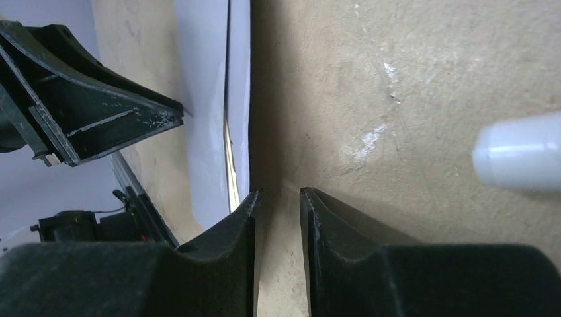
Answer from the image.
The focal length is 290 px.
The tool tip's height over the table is 1.5 cm.
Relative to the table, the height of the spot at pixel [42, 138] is 10.7 cm.
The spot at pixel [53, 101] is 9.6 cm above the table.
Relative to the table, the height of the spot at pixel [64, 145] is 9.6 cm.
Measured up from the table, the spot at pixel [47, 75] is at 9.6 cm.
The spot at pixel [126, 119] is 5.3 cm above the table.
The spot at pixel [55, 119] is 9.7 cm above the table.
